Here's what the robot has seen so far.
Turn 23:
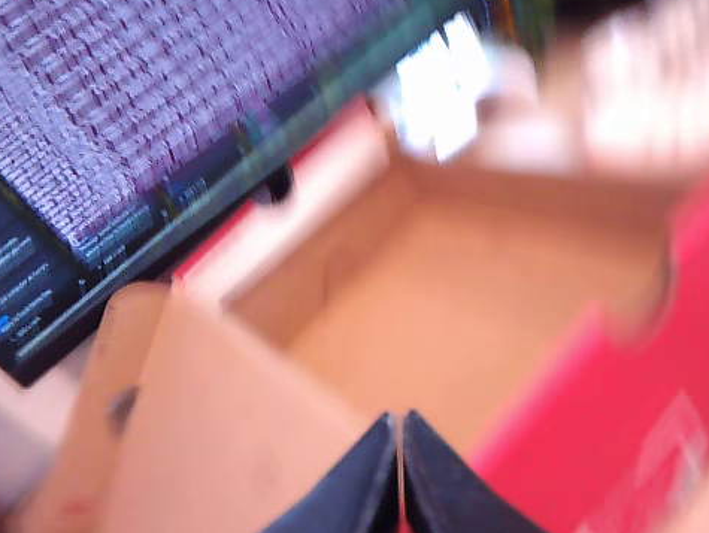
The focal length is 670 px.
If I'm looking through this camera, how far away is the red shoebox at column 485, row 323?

About 17.7 inches from the camera.

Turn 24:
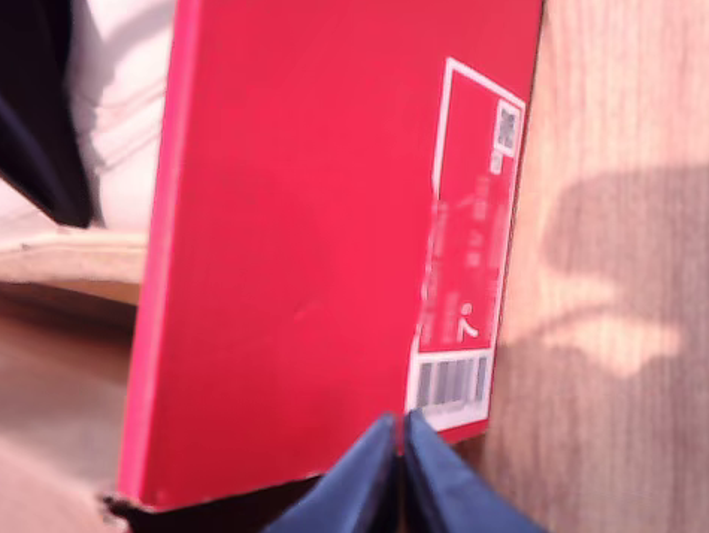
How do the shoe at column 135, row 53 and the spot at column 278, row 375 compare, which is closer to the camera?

Going with the spot at column 278, row 375.

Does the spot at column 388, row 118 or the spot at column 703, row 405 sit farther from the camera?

Probably the spot at column 703, row 405.

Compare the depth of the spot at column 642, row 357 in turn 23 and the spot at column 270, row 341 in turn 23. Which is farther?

The spot at column 270, row 341 in turn 23.

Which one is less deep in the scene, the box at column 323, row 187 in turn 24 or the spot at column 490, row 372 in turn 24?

The box at column 323, row 187 in turn 24 is nearer the lens.

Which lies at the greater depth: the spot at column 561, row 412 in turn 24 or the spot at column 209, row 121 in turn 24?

The farther one is the spot at column 561, row 412 in turn 24.

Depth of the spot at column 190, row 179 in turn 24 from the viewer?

Depth: 3.8 inches.

